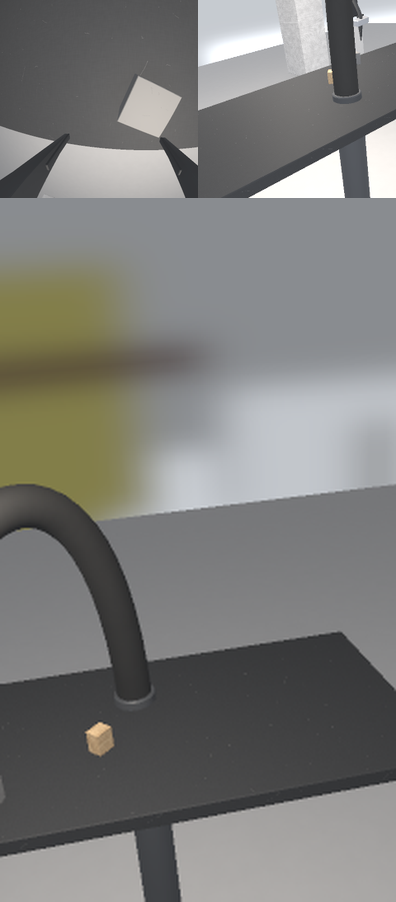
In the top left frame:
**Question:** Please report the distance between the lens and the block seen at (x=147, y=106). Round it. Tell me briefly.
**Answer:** 11 cm, roughly.

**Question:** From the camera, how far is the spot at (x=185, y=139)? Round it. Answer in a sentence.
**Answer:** Its depth is about 16 cm.

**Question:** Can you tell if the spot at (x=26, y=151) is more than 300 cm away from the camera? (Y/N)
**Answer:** N

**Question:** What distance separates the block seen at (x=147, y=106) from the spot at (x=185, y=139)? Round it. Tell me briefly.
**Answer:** Close to 12 cm.

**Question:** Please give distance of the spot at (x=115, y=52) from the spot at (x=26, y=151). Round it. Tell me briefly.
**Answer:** ~162 cm

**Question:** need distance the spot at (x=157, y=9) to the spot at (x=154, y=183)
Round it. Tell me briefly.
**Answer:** About 141 cm, straight-line.

